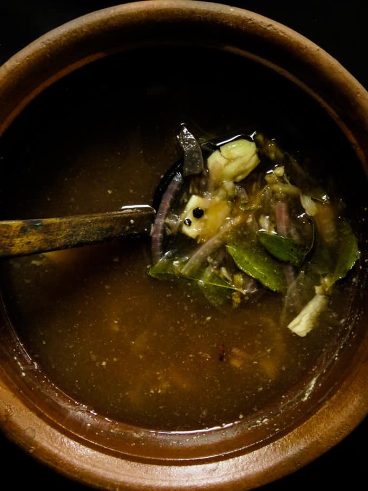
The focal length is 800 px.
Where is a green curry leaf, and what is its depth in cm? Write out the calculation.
Pixel: (345, 251)
Opposite edges: (341, 278), (348, 223)
Size in the image = sqrt((348 - 341)^2 + (278 - 223)^2) = 55 px
Real size: about 2.6 cm
Depth = focal length * real size / size in the image = 800 * 2.6 / 55 = 37.8 cm
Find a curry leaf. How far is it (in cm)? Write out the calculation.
Pixel: (199, 279)
Opposite edges: (156, 263), (230, 293)
Size in the image = sqrt((230 - 156)^2 + (293 - 263)^2) = 80 px
Real size: about 3.8 cm
Depth = focal length * real size / size in the image = 800 * 3.8 / 80 = 38.0 cm
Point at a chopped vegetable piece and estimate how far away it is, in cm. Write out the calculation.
Pixel: (232, 161)
Opposite edges: (209, 174), (256, 148)
Size in the image = sqrt((256 - 209)^2 + (174 - 148)^2) = 54 px
Real size: about 2.5 cm
Depth = focal length * real size / size in the image = 800 * 2.5 / 54 = 37.0 cm
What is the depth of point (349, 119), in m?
0.341
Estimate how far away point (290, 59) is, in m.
0.337
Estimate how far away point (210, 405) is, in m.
0.380
